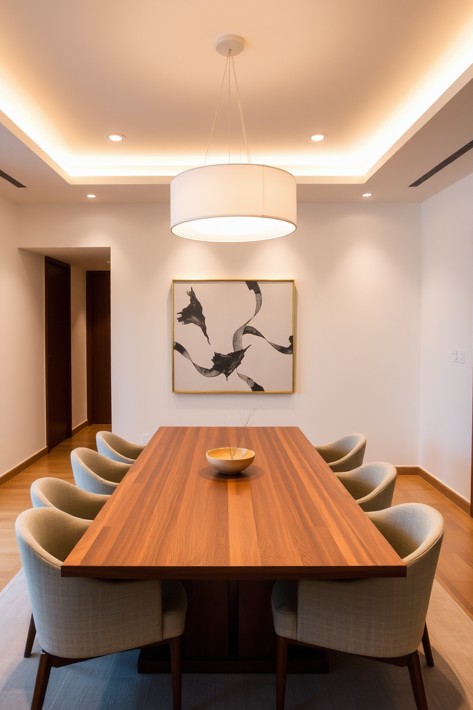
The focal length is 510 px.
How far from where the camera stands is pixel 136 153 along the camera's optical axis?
4.28m

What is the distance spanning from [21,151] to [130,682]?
322cm

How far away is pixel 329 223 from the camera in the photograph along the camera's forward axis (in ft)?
16.0

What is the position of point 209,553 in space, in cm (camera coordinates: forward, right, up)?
(156, -9, -62)

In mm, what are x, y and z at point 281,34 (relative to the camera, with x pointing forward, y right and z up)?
(2567, 224, 1600)

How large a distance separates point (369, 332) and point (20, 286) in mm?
3495

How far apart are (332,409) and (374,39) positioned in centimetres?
314

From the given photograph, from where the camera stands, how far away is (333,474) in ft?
8.15

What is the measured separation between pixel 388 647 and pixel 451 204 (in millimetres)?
3690

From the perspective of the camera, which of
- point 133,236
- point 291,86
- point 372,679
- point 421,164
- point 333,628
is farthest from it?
point 133,236

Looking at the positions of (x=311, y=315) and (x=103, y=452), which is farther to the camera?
(x=311, y=315)

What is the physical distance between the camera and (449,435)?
14.3ft

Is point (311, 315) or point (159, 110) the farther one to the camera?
point (311, 315)

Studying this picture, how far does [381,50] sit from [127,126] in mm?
1827

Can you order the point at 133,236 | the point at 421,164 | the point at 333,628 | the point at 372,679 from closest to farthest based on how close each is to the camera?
1. the point at 333,628
2. the point at 372,679
3. the point at 421,164
4. the point at 133,236

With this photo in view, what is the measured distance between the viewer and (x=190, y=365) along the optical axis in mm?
4866

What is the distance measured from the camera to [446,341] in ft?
14.4

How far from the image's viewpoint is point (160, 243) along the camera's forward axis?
4.86m

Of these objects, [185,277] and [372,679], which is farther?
[185,277]

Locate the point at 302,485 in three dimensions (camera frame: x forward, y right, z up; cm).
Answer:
(228, 30, -59)

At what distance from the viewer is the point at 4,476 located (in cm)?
460

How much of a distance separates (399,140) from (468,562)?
275cm

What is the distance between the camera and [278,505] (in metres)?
2.01
